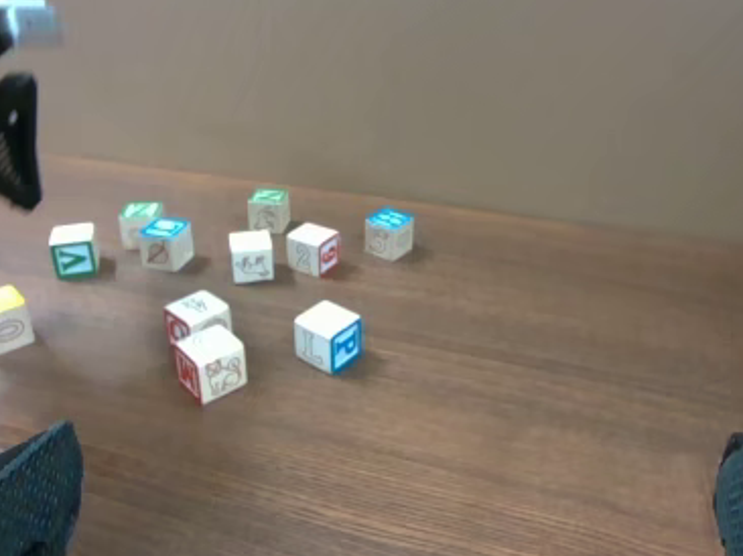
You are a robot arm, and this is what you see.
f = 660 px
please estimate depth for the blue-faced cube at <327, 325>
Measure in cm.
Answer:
Depth: 39.8 cm.
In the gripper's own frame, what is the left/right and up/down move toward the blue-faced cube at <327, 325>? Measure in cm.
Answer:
It's 4.5 cm left and 15.1 cm down.
